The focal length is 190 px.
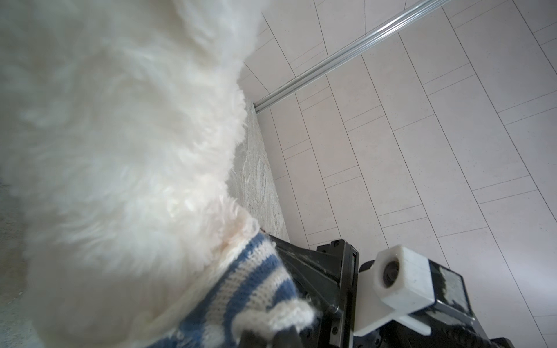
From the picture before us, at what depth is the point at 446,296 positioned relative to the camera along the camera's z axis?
4.65 inches

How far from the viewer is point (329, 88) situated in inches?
29.38

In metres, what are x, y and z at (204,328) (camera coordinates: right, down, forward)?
(-0.021, 0.044, 0.064)

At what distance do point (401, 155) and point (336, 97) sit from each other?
0.981 ft

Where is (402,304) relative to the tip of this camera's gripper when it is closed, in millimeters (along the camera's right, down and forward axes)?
(87, 21, 31)

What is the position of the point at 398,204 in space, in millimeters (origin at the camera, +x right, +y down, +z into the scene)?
(420, 58, 627)

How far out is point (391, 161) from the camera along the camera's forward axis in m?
0.645

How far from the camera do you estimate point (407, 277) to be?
0.396ft

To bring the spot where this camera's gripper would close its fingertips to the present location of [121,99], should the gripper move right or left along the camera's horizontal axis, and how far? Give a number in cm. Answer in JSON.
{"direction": "left", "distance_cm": 3.9}

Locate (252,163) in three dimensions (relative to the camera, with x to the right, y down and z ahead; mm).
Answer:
(-53, -64, 632)

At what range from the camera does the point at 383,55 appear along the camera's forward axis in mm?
674

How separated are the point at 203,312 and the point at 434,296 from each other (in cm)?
13.2

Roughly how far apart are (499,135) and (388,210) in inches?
13.22

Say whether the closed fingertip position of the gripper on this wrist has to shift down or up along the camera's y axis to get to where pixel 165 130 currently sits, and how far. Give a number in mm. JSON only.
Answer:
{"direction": "up", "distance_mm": 66}

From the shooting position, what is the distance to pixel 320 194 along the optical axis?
737 mm

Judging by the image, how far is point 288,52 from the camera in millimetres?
661

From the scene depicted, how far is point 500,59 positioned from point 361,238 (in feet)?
2.021

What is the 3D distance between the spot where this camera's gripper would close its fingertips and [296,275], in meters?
0.089

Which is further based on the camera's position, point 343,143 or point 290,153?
point 290,153

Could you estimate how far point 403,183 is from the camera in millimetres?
627

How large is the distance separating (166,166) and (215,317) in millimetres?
58

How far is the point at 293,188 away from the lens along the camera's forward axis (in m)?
0.783

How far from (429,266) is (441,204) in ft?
2.004

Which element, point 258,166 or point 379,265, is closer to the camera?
point 379,265

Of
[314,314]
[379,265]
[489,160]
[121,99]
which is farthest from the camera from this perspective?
[489,160]

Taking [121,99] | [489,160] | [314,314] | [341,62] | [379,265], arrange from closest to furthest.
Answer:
1. [121,99]
2. [379,265]
3. [314,314]
4. [489,160]
5. [341,62]

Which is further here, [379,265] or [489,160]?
[489,160]
